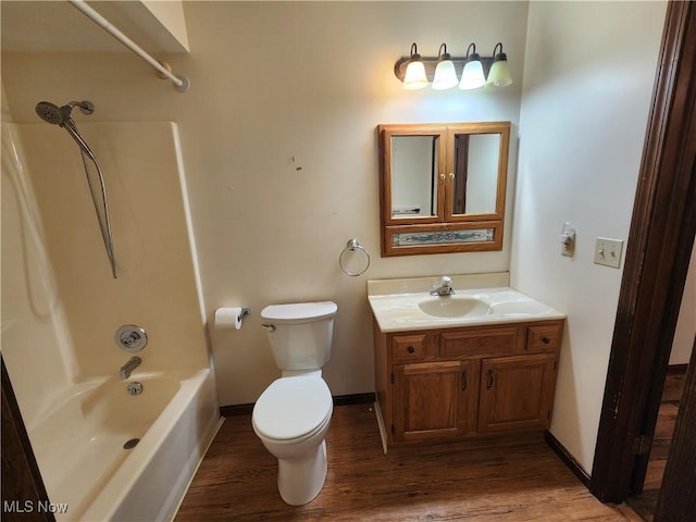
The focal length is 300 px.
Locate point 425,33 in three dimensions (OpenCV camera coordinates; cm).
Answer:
(43, -126, 166)

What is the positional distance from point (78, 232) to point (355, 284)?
1585 millimetres

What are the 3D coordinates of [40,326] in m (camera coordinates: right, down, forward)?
(-1.65, 0.35, 1.61)

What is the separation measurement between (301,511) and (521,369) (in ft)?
4.25

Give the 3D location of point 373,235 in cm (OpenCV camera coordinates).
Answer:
(16, -16, 188)

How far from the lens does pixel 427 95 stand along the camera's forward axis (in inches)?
67.9

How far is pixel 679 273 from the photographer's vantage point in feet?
3.68

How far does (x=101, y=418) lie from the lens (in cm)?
174

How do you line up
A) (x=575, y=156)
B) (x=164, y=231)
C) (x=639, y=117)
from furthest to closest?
(x=164, y=231) → (x=575, y=156) → (x=639, y=117)

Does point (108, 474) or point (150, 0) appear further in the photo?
point (108, 474)

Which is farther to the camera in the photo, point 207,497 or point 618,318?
point 207,497

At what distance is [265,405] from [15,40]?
206 centimetres

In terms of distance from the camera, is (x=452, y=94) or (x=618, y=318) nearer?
(x=618, y=318)

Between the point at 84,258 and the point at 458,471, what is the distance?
2357mm

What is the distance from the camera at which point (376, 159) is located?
1776 mm

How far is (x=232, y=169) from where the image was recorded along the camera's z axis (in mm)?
1720

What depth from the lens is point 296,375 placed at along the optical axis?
1786mm

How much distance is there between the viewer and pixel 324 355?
1828mm

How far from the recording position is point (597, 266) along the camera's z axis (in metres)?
1.32

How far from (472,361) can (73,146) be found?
7.71 feet

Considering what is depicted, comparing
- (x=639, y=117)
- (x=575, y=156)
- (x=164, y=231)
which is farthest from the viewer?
(x=164, y=231)

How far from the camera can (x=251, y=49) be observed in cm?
161

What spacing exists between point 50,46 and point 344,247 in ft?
5.77
